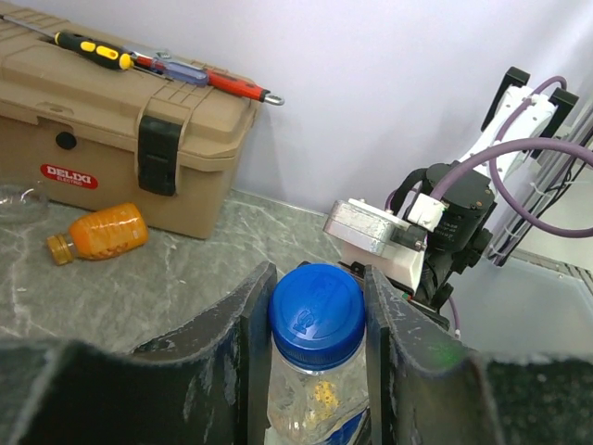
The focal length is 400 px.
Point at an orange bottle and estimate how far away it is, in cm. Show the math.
Location: (107, 232)
Edge pixels: (90, 214), (104, 258)
Apparent span = √((104 - 90)² + (258 - 214)²) = 46 px
Actual span ≈ 6.1 cm
Depth = focal length · actual span / apparent span = 400 · 6.1 / 46 = 53.0 cm
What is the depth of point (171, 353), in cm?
6.9
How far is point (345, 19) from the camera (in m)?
0.656
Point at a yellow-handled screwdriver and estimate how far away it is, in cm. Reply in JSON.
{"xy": [99, 51], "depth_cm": 52.8}
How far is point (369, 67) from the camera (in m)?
0.696
